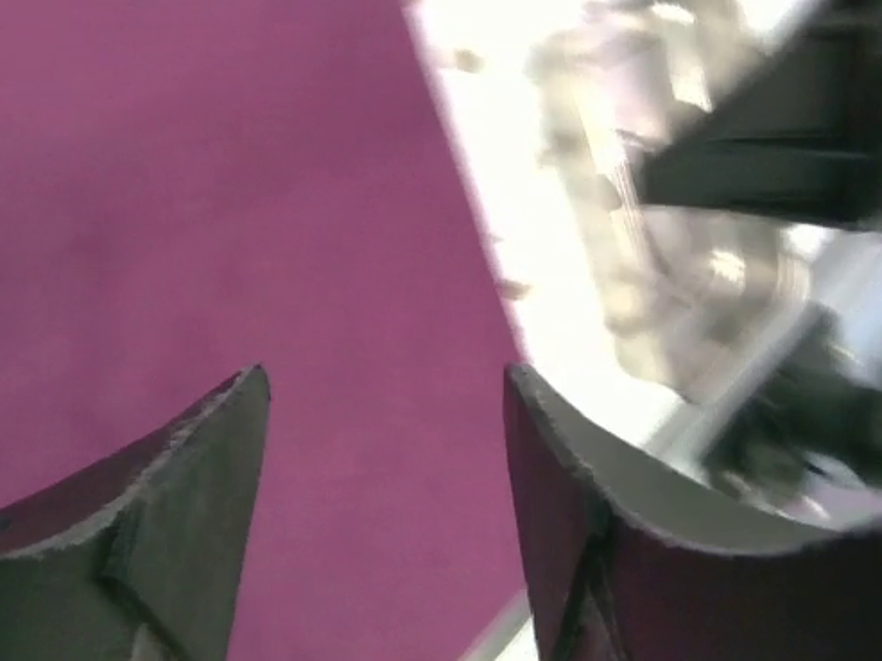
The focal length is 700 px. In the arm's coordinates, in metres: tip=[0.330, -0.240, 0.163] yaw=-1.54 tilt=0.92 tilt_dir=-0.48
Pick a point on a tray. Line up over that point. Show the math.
Tray: at (669, 285)
Going straight down, the gripper lands at: (191, 297)
Offset right in the picture: about 0.313 m
Offset up in the picture: about -0.016 m
Picture right, in the arm's axes = (cos(yaw), sin(yaw)) = (cos(-1.54), sin(-1.54)) = (0.031, -1.000)
Picture up, in the arm's axes = (-sin(yaw), cos(yaw)) = (1.000, 0.031)
Move = offset right * picture right + offset up * picture up = 0.313 * (0.031, -1.000) + (-0.016) * (1.000, 0.031) = (-0.006, -0.313) m
Target = tip + move = (0.330, -0.240) + (-0.006, -0.313) = (0.324, -0.553) m
Distance to move = sqrt((-0.006)^2 + (-0.313)^2) = 0.313 m
Lined up already (within 0.02 m)? 0.313 >= 0.02, so no
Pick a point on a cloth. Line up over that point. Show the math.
Cloth: at (112, 181)
Going straight down, the gripper lands at: (191, 297)
Offset right in the picture: about -0.029 m
Offset up in the picture: about 0.044 m
Picture right, in the arm's axes = (cos(yaw), sin(yaw)) = (cos(-1.54), sin(-1.54)) = (0.031, -1.000)
Picture up, in the arm's axes = (-sin(yaw), cos(yaw)) = (1.000, 0.031)
Move = offset right * picture right + offset up * picture up = -0.029 * (0.031, -1.000) + 0.044 * (1.000, 0.031) = (0.043, 0.030) m
Target = tip + move = (0.330, -0.240) + (0.043, 0.030) = (0.373, -0.210) m
Distance to move = sqrt(0.043^2 + 0.030^2) = 0.052 m
Lined up already (within 0.02 m)? 0.052 >= 0.02, so no
